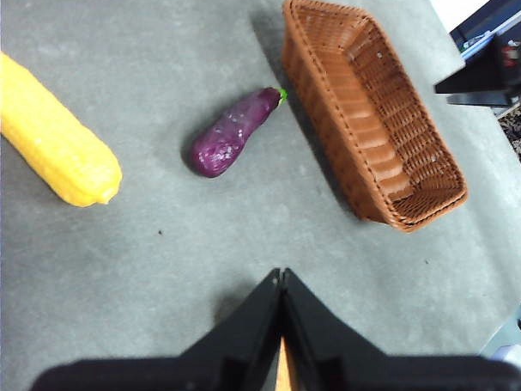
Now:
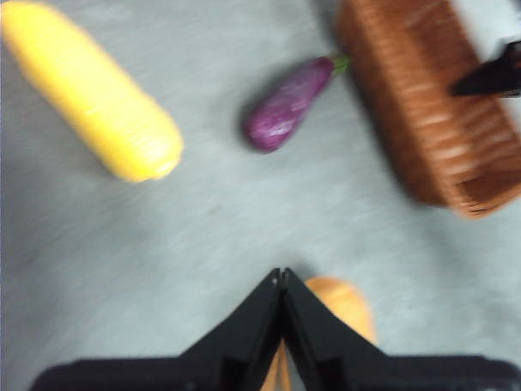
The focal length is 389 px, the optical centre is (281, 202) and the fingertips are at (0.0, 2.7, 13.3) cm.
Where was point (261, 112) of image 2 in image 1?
[207, 138]
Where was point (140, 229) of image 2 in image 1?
[86, 251]
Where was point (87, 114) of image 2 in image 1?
[34, 144]
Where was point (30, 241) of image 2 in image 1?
out of view
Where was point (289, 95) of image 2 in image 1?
[235, 122]
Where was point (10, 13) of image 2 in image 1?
out of view
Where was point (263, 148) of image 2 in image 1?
[209, 172]
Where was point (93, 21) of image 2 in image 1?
[45, 57]
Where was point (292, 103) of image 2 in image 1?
[237, 130]
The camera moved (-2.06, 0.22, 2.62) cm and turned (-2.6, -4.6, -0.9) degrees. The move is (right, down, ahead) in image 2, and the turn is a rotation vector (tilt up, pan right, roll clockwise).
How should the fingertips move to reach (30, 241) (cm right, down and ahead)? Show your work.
In image 1: out of view, so can't triangulate
Depth by eye: about 22.1 cm
Right of the camera: about -14.1 cm
Down from the camera: about 2.2 cm
From the fingertips = (right, down, depth) - fingertips = (-14.1, 2.2, 22.1) - (0.0, 2.7, 13.3) = (-14.1, -0.5, 8.8) cm
Between the fingers? no
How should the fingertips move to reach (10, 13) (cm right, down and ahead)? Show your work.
In image 1: out of view, so can't triangulate
Depth by eye: about 23.1 cm
Right of the camera = (x - centre x) * depth / focal length = (10 - 281) * 23.1 / 389 = -16.1 cm
Down from the camera = (y - centre y) * depth / focal length = (13 - 202) * 23.1 / 389 = -11.2 cm
From the fingertips = (right, down, depth) - fingertips = (-16.1, -11.2, 23.1) - (0.0, 2.7, 13.3) = (-16.1, -13.9, 9.8) cm
Between the fingers? no
